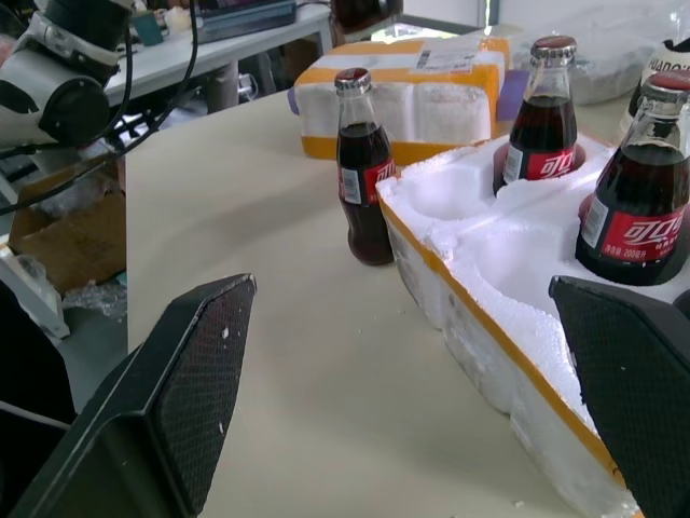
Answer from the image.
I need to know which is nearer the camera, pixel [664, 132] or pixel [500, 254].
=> Looks like pixel [664, 132].
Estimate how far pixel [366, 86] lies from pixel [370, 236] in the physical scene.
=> About 12.9 cm apart.
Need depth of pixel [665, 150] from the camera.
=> The depth is 22.3 cm.
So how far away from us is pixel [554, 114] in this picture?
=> It's 29.7 cm away.
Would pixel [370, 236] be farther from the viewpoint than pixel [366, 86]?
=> Yes
